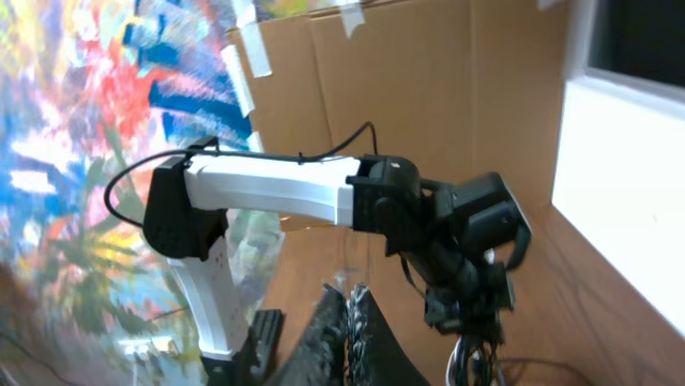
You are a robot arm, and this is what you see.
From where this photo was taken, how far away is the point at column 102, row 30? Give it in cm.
89.0cm
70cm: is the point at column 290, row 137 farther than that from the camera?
yes
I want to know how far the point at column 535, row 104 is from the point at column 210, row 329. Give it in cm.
89.4cm
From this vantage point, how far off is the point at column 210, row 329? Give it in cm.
48.4cm
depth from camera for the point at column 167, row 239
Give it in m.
0.369m
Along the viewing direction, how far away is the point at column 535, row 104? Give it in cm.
88.3cm
